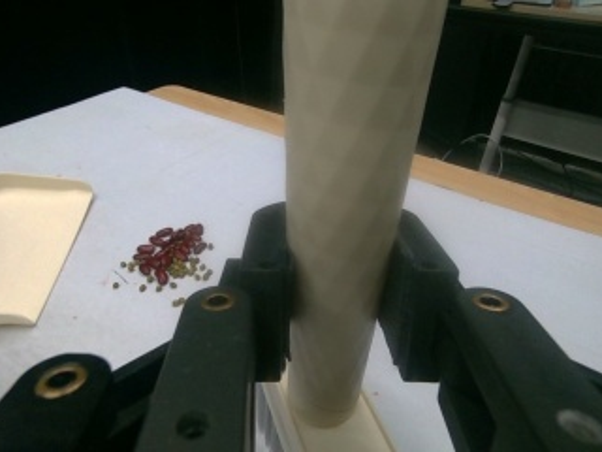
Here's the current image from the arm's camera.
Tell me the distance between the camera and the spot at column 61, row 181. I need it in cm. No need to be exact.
40 cm
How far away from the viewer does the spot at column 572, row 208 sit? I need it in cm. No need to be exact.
45 cm
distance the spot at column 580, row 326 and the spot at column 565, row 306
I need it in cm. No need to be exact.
2 cm
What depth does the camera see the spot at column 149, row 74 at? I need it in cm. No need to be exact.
147 cm
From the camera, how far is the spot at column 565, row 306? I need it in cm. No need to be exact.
31 cm
